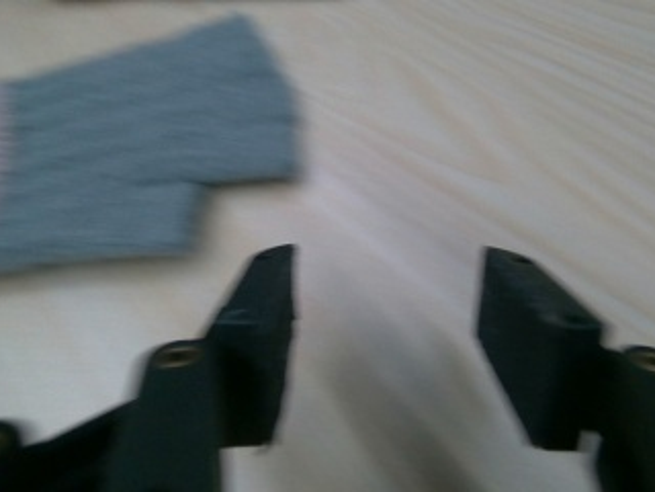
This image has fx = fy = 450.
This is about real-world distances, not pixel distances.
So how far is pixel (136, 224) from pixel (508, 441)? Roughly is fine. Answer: Around 0.13 metres.
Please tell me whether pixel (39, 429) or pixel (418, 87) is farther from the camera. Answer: Pixel (418, 87).
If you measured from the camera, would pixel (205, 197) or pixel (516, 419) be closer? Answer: Pixel (516, 419).
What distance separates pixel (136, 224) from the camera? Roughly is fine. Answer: Around 0.14 metres.
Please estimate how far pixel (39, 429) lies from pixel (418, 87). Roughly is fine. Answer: Around 0.17 metres.
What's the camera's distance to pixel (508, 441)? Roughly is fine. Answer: Around 0.11 metres.
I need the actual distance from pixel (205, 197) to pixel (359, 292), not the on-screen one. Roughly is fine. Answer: Around 0.06 metres.
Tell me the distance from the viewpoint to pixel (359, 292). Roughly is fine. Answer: Around 0.13 metres.
